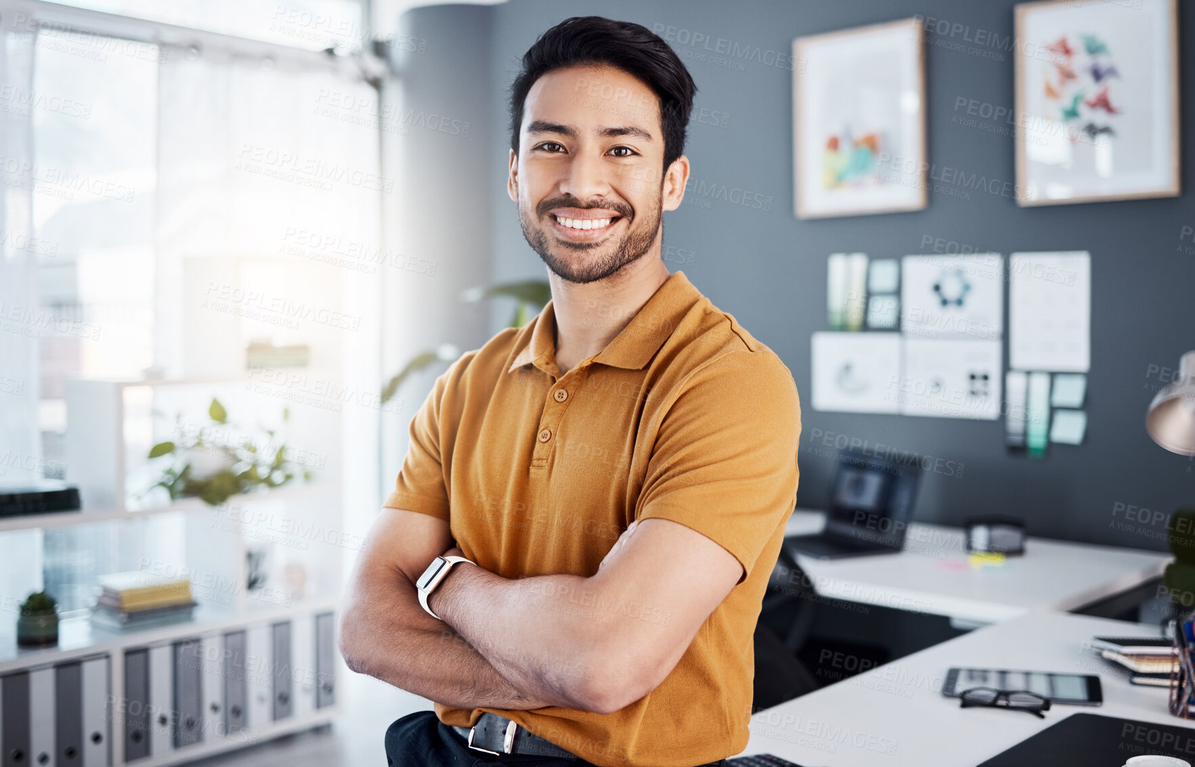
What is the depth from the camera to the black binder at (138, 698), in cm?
328.5
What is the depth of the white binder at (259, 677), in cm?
359.6
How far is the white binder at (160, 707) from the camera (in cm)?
333.8
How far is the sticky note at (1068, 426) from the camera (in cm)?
332.6
